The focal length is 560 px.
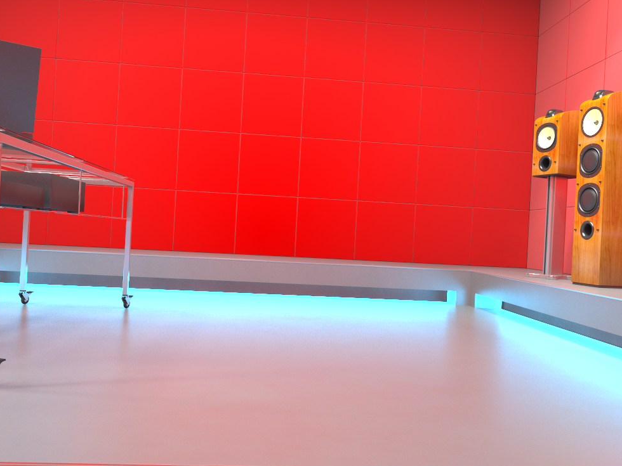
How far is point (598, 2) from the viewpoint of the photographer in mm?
3961

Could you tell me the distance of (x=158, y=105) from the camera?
4582 millimetres

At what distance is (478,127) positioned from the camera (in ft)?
15.8

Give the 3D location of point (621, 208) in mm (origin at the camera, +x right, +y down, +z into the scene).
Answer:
(1617, -125, 2929)

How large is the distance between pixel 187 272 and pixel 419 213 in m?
2.04

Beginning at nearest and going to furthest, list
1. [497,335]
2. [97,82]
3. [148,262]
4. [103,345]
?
[103,345]
[497,335]
[148,262]
[97,82]

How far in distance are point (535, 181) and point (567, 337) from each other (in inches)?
88.9

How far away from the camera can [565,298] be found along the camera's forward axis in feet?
8.96

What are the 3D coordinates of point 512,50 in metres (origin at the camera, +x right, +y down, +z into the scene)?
(1.73, -1.57, 4.82)

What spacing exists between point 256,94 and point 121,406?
3619 millimetres

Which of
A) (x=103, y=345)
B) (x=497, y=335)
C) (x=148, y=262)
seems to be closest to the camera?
(x=103, y=345)

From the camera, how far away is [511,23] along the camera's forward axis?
4824mm

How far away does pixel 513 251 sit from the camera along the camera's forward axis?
15.8 ft

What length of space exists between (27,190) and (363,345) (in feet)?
4.65

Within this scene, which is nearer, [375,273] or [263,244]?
[375,273]

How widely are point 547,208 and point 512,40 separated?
2.01m

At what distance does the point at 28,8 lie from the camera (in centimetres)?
450

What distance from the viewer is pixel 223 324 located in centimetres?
267

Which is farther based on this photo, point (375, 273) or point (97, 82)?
point (97, 82)

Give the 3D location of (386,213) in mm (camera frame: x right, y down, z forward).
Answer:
(633, -160, 4740)

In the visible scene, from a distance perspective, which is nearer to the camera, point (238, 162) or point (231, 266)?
point (231, 266)

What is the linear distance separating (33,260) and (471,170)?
345 centimetres

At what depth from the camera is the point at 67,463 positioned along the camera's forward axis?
46cm
